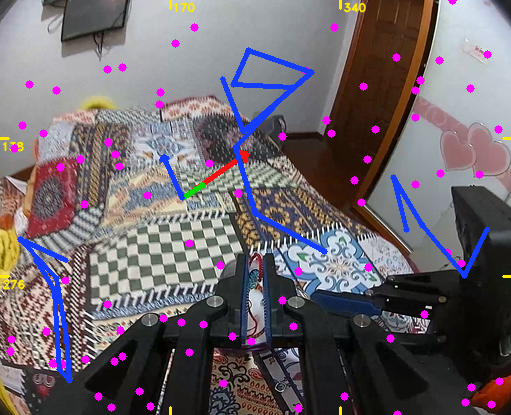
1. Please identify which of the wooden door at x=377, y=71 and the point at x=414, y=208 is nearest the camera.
the point at x=414, y=208
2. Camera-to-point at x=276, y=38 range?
about 1223 millimetres
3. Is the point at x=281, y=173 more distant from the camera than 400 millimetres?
yes
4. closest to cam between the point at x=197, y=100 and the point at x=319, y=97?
the point at x=197, y=100
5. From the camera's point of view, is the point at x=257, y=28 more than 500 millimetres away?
yes
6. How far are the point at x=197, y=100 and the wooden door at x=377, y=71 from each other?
about 1624 millimetres
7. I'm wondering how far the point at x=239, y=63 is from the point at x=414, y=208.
about 1479 millimetres
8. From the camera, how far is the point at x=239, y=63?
about 1265 millimetres
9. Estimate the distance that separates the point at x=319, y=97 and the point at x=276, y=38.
about 830 millimetres
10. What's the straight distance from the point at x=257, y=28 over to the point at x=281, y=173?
about 1300 millimetres
